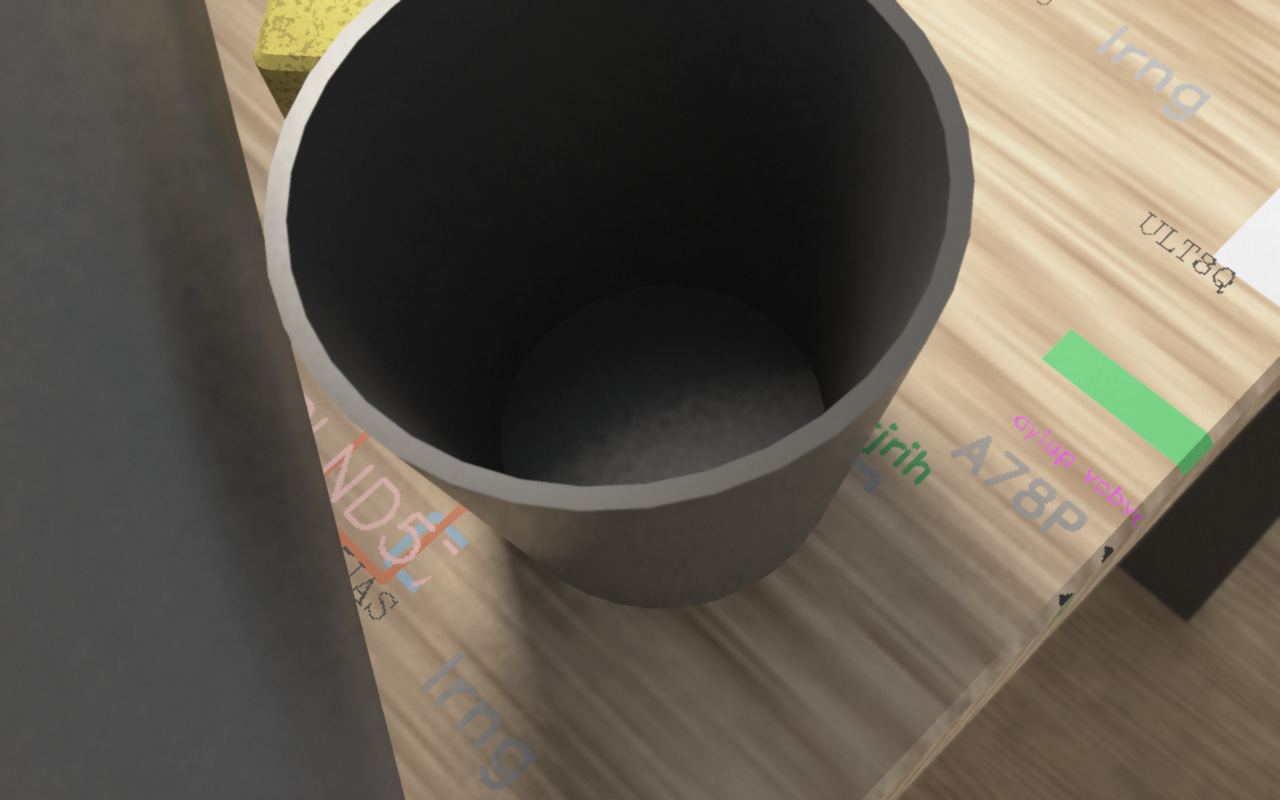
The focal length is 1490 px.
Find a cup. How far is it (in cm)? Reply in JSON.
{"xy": [623, 263], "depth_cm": 27.2}
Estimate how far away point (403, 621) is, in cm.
26.0
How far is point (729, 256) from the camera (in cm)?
26.6
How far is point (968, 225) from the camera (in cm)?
18.4
